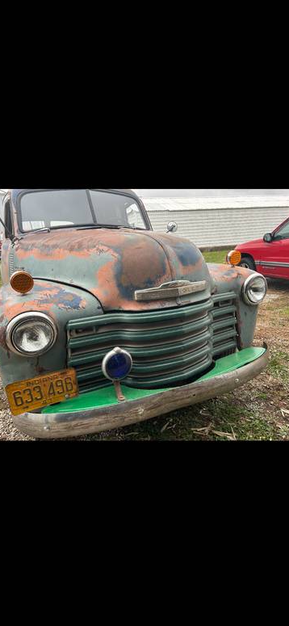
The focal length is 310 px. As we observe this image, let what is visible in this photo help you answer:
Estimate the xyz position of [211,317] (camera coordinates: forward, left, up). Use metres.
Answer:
(2.77, -0.59, -0.04)

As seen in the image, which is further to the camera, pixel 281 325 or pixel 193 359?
pixel 281 325

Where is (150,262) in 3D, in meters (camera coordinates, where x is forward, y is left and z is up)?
(2.42, -0.05, 0.39)

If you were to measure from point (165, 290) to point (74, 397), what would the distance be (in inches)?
39.2

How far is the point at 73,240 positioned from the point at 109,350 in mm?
1151

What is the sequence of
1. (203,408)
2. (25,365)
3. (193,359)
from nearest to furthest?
(25,365) → (193,359) → (203,408)

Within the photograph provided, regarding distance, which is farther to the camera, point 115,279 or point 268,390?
point 268,390

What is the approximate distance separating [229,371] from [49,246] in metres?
1.94

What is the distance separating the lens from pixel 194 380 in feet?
8.01

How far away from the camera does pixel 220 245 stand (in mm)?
18747

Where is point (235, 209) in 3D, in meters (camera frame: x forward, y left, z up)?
(18.78, -5.41, 6.15)

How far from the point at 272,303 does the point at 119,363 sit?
5.50 m

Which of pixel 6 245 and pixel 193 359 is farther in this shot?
pixel 6 245

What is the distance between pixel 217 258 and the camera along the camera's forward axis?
13742mm

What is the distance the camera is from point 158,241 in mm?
2578

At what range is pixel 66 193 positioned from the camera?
3.51m

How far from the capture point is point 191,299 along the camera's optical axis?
247cm

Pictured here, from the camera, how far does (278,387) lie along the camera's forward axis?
3.64 metres

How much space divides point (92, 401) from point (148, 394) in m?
0.38

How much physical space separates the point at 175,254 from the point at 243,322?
1.09m

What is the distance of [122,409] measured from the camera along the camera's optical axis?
2.00m

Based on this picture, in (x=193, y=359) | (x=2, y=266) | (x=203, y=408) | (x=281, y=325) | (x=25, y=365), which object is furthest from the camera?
(x=281, y=325)

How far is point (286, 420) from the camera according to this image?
10.0 ft
